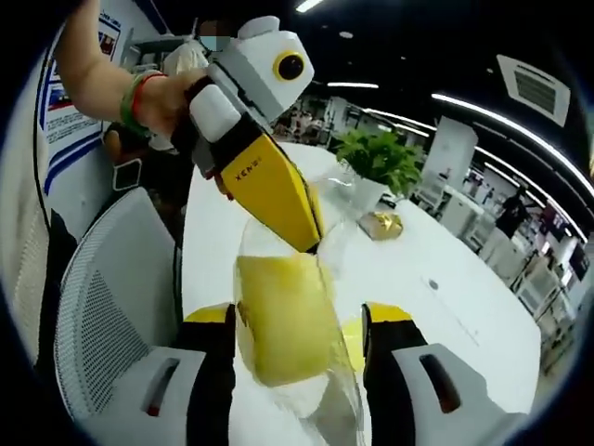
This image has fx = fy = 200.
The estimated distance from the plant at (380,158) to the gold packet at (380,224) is 9.5 inches.
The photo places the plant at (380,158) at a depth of 24.8 inches.
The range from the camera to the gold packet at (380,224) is 22.7 inches.
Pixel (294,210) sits 3.0 inches from the camera.
